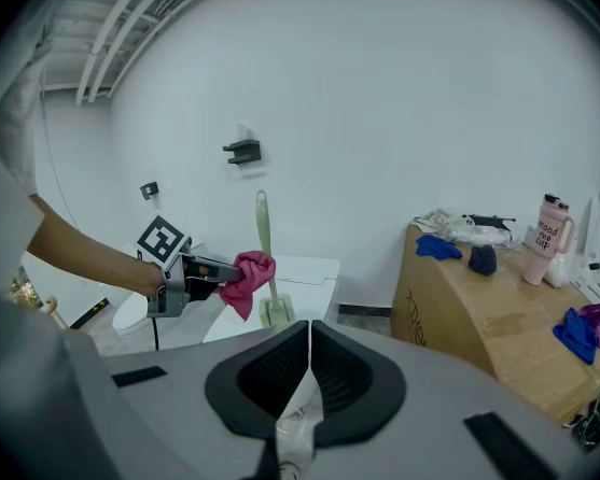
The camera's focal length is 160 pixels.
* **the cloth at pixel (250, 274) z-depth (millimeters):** 303
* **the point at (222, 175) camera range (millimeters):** 885
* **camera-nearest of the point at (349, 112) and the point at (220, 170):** point at (349, 112)
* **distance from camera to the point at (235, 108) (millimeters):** 696
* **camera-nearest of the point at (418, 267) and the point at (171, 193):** point at (418, 267)
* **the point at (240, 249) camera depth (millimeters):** 1067
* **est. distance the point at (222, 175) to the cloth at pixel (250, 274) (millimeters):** 812
